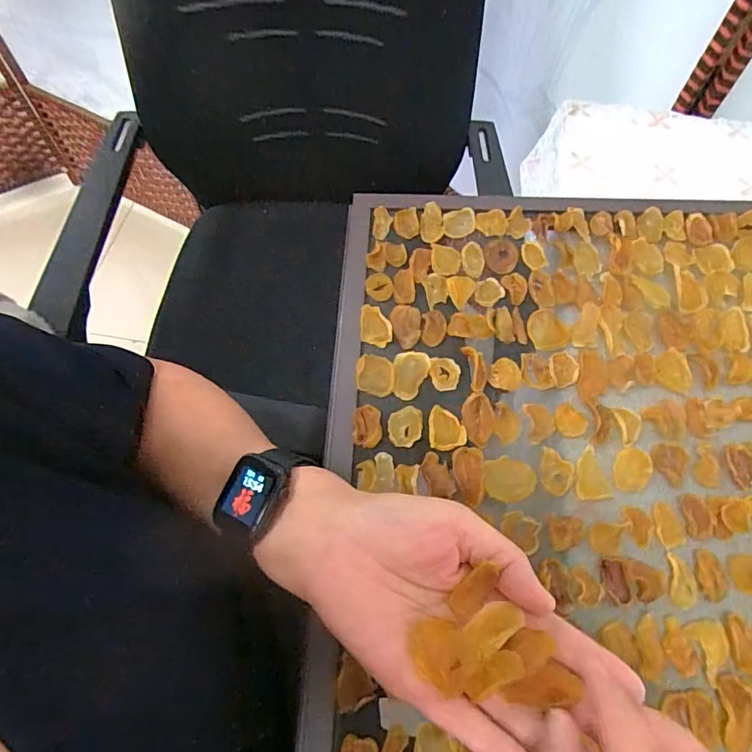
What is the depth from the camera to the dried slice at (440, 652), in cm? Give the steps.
Edge pixels: (447, 618), (447, 698)
Physical span across the view ≈ 3.7 cm
Apparent span = 698 - 618 = 80 px
Focal length ≈ 500 px
Depth = focal length × physical span / apparent span = 500 × 3.7 / 80 = 23.1 cm
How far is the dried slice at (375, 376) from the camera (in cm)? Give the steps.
Edge pixels: (375, 355), (375, 396)
Physical span across the view ≈ 3.1 cm
Apparent span = 396 - 355 = 41 px
Depth = focal length × physical span / apparent span = 500 × 3.1 / 41 = 37.8 cm
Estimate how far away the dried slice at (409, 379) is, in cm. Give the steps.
Edge pixels: (409, 351), (409, 400)
Physical span across the view ≈ 3.6 cm
Apparent span = 400 - 351 = 49 px
Depth = focal length × physical span / apparent span = 500 × 3.6 / 49 = 36.7 cm
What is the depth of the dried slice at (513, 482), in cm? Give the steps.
Edge pixels: (483, 479), (536, 479)
Physical span across the view ≈ 3.6 cm
Apparent span = 536 - 483 = 53 px
Depth = focal length × physical span / apparent span = 500 × 3.6 / 53 = 34.0 cm
